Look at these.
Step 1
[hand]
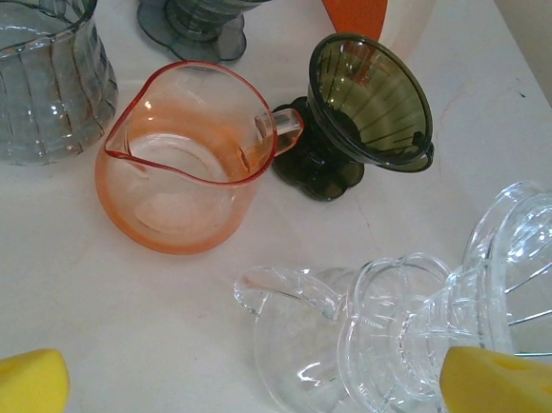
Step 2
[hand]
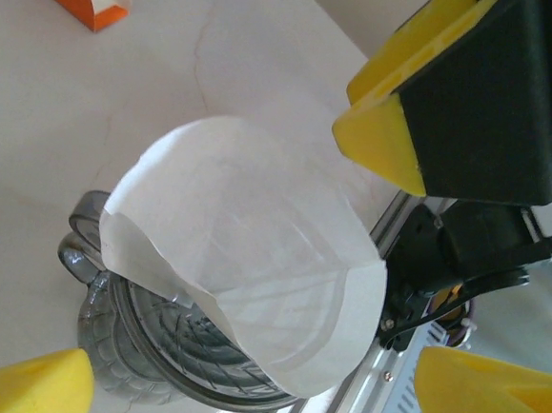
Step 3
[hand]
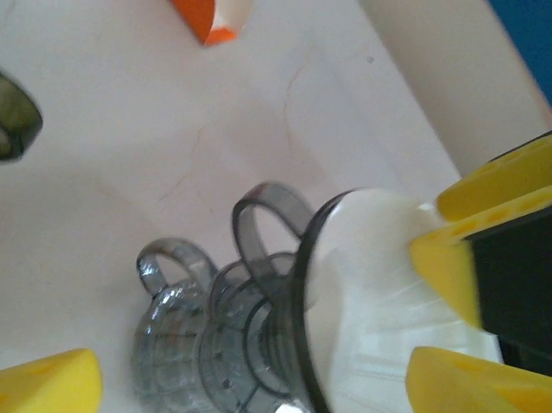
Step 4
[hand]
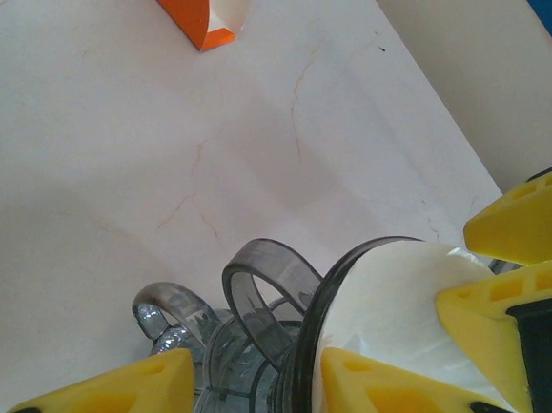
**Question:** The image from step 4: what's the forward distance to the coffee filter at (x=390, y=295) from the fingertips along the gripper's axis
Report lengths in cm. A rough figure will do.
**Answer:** That'd be 3 centimeters.

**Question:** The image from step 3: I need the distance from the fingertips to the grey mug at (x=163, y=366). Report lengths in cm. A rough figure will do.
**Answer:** Distance is 13 centimeters.

